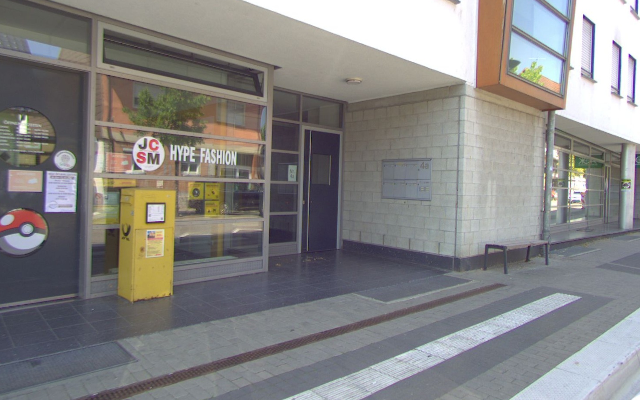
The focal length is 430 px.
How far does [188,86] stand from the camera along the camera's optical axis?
17.8 ft

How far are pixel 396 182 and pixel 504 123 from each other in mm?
2221

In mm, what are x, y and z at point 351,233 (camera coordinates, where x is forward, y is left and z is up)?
(9019, -656, -659)

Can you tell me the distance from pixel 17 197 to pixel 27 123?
0.74 m

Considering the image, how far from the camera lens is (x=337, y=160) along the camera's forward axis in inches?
354

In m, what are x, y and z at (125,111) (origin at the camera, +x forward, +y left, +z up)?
(9.50, 4.40, 1.93)

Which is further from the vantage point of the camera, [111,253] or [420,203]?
[420,203]

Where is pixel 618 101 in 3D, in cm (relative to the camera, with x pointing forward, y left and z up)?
(1291, -872, 280)

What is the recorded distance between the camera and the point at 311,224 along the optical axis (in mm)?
8585

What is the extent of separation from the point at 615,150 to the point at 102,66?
19.8 metres

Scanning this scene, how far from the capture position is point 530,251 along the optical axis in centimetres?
866

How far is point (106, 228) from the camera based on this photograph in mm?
4779

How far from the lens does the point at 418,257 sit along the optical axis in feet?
25.6

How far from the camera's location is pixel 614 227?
49.3ft

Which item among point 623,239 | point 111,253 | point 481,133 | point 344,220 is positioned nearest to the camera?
point 111,253

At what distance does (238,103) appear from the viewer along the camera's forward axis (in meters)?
7.11

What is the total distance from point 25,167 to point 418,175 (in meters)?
5.94

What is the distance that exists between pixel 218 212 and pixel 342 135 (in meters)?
3.97

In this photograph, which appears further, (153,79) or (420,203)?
(420,203)

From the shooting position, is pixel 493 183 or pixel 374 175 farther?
pixel 374 175

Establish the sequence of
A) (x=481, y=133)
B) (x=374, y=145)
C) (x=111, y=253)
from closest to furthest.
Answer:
1. (x=111, y=253)
2. (x=481, y=133)
3. (x=374, y=145)

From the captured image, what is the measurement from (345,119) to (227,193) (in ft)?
10.6

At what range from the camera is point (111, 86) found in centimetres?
697
